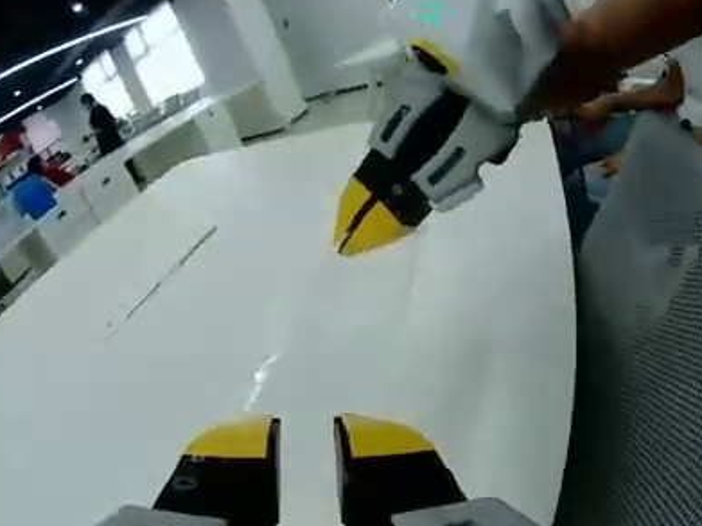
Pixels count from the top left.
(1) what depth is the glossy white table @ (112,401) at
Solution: 0.380m, roughly.
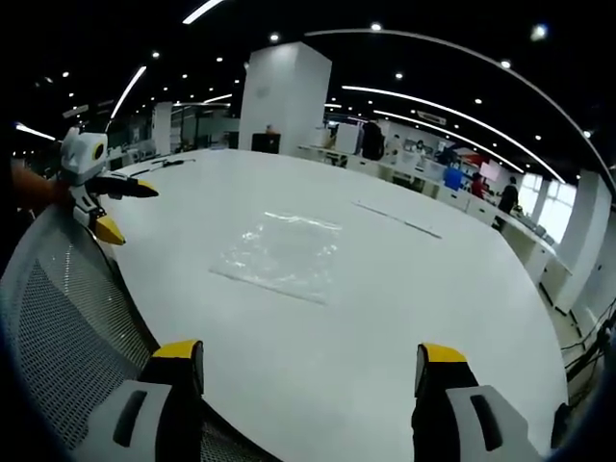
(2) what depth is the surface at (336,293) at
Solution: 0.269m, roughly.
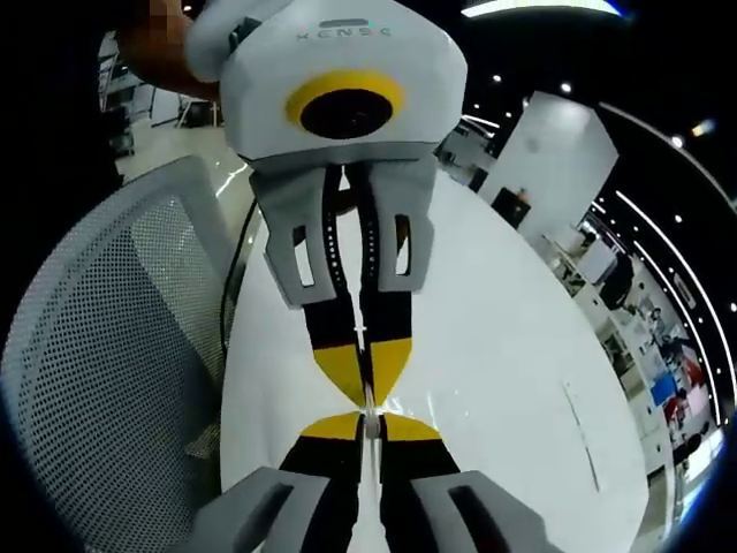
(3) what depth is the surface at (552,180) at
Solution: 1.604m, roughly.
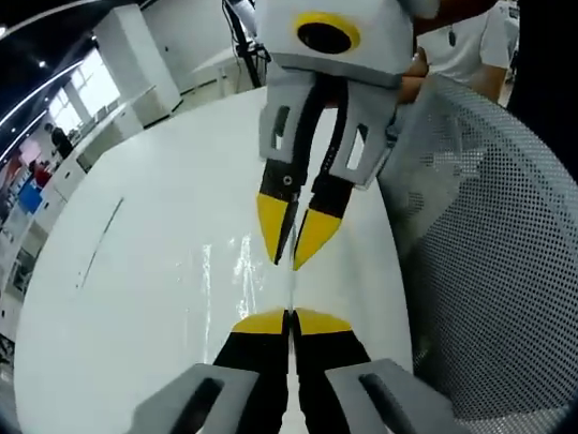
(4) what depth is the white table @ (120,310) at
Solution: 0.274m, roughly.
